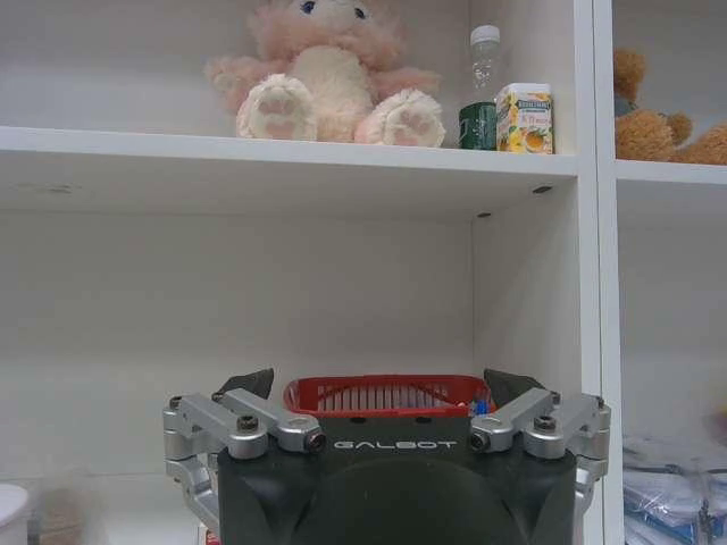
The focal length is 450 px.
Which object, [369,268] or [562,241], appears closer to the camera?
[562,241]

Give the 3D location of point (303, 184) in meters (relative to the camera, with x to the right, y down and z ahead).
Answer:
(-0.052, -0.087, 0.422)

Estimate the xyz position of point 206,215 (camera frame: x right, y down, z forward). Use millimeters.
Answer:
(-195, -78, 569)

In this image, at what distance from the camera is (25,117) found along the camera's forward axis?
1.795ft

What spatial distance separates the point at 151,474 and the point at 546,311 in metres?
0.498

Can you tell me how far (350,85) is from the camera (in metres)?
0.466

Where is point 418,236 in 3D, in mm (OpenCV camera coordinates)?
(82, -54, 609)

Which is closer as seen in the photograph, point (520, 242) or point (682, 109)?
point (520, 242)

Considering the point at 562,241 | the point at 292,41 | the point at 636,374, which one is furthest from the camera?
the point at 636,374

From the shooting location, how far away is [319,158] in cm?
35.5

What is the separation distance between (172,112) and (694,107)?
2.543 feet

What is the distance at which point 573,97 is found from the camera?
397mm

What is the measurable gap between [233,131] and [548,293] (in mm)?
431

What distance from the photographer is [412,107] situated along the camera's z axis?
0.390 m

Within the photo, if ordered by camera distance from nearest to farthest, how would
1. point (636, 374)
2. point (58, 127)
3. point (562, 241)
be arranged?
point (562, 241) → point (58, 127) → point (636, 374)

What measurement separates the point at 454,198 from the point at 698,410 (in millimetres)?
531

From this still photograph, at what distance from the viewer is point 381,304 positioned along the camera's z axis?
596 mm

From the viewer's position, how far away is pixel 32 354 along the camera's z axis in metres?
0.534

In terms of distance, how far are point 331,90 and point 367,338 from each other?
1.013ft

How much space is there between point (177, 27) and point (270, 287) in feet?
1.186

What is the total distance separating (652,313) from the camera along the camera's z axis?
2.161 ft

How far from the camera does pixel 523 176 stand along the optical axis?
15.38 inches

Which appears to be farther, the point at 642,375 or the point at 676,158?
the point at 642,375
